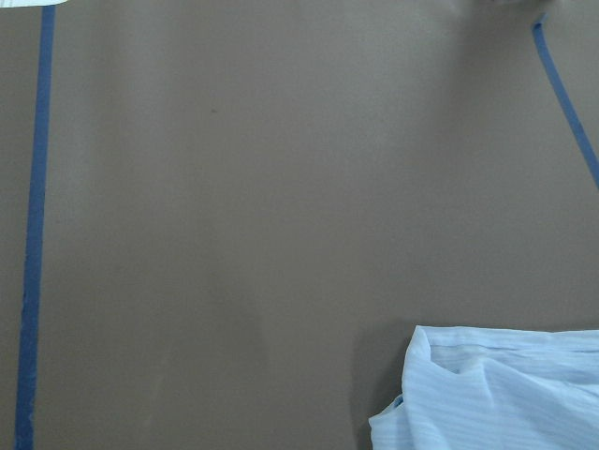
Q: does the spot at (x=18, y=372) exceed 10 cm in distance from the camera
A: yes
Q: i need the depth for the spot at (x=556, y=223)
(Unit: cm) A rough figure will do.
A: 31 cm
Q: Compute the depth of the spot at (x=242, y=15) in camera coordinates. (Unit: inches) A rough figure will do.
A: 14 in
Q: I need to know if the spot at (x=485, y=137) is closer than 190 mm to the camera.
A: no
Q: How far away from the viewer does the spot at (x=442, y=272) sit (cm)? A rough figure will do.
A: 29 cm
